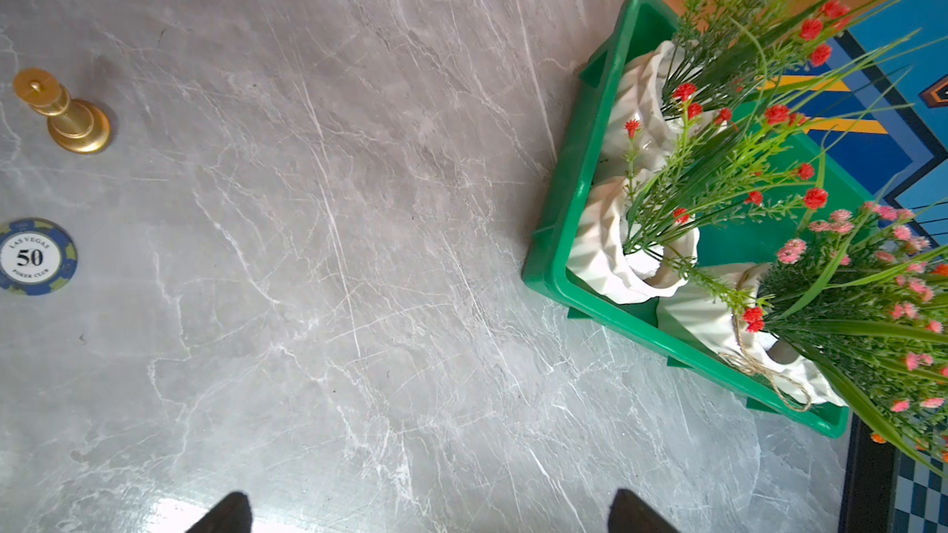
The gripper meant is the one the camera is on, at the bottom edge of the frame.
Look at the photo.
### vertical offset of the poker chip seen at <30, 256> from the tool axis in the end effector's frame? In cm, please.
up 1.5 cm

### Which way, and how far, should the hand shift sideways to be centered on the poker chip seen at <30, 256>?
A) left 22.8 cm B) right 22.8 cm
A

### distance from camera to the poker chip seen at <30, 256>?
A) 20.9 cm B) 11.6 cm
A

